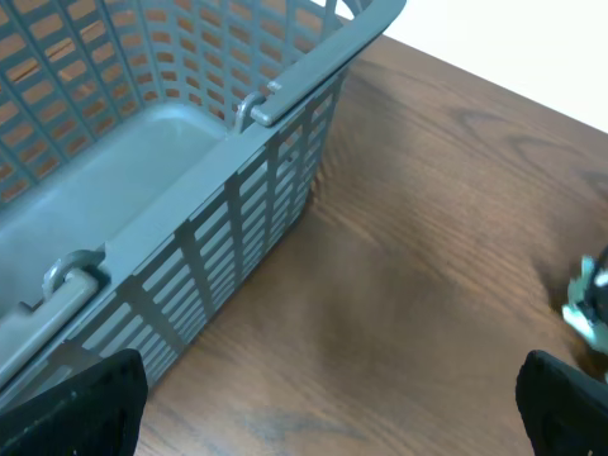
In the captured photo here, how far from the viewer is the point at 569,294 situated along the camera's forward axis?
1.416 ft

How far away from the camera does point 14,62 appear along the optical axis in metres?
0.354

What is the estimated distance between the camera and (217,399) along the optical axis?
15.16 inches

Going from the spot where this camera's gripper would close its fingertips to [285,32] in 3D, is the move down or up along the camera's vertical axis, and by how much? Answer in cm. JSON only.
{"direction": "up", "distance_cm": 19.8}

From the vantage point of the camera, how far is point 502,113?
22.80 inches

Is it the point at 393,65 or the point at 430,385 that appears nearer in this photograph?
the point at 430,385

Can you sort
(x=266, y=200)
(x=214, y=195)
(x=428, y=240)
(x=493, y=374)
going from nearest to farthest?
(x=214, y=195) < (x=266, y=200) < (x=493, y=374) < (x=428, y=240)

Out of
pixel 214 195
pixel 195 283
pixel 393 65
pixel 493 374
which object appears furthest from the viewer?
pixel 393 65

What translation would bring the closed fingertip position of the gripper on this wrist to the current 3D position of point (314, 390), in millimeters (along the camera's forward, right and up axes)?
(296, 6, -121)

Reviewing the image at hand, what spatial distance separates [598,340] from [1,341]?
493 millimetres

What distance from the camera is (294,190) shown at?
13.88 inches

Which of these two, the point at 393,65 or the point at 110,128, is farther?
the point at 393,65

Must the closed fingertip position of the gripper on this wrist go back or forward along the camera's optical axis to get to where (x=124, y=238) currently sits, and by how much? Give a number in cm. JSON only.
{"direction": "forward", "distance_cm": 6.5}

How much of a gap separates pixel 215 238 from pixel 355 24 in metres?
0.147

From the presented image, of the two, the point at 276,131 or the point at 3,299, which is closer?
the point at 276,131

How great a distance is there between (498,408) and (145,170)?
449 millimetres

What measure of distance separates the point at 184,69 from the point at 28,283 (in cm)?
26.6

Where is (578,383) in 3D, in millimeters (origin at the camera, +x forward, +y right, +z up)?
(72, 50, -29)

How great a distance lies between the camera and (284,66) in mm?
378

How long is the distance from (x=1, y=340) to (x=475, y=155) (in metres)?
0.538

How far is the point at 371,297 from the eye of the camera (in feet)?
1.436

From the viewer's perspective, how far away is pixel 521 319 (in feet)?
1.415

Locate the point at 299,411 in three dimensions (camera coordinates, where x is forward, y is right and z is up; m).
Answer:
(0.382, -0.004, -0.170)

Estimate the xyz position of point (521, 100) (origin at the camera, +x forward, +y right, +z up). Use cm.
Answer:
(59.5, 32.6, 19.1)

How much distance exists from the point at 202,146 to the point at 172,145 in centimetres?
3.3

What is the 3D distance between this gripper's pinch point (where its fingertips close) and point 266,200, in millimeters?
215

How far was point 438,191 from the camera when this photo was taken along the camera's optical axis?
50.8 centimetres
